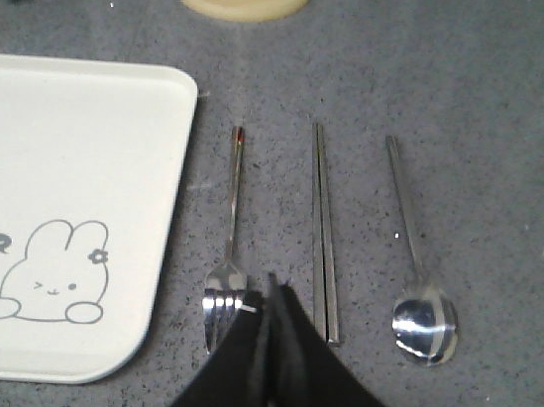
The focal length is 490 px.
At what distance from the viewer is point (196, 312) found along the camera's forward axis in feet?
0.920

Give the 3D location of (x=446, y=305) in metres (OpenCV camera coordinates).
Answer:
(0.103, 0.060, 0.293)

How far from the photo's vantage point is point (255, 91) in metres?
0.412

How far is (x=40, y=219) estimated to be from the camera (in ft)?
1.023

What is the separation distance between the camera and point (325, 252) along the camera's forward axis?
0.310 metres

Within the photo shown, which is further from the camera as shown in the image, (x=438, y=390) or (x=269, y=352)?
(x=438, y=390)

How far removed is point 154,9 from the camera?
485mm

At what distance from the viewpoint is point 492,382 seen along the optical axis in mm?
267

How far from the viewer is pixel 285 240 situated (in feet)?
1.036

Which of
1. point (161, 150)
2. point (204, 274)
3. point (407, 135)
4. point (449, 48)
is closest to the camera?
point (204, 274)

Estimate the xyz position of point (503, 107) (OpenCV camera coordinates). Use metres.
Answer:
(0.195, -0.081, 0.417)

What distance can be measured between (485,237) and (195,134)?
0.716 feet

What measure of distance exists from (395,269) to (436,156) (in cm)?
11.2

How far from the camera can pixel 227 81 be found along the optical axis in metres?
0.417

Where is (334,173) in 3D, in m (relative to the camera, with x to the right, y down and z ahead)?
(0.046, -0.022, 0.356)

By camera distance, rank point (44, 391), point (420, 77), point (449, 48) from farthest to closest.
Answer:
point (449, 48) > point (420, 77) > point (44, 391)

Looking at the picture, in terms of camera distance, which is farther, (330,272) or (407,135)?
(407,135)

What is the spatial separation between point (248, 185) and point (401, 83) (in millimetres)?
182

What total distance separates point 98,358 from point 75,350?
0.014 metres

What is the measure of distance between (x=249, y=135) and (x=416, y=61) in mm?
186

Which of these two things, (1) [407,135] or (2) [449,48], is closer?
(1) [407,135]

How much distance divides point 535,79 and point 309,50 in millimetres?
204

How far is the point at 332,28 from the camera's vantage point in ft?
1.582
